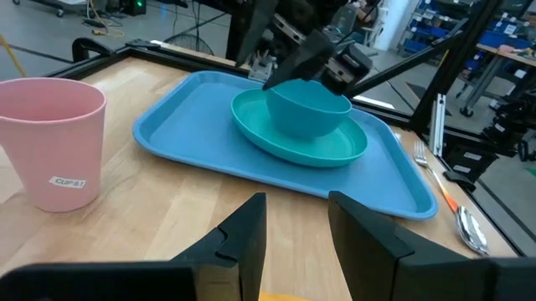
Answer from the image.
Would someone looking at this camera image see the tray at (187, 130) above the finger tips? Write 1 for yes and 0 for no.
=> 1
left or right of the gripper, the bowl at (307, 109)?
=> right
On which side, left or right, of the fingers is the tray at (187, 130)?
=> left
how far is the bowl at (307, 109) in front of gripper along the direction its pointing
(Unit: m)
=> 0.315
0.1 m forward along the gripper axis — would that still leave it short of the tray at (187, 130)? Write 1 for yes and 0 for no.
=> 1
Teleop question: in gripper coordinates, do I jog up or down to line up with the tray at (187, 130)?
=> down
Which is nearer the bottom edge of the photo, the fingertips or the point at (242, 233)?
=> the point at (242, 233)
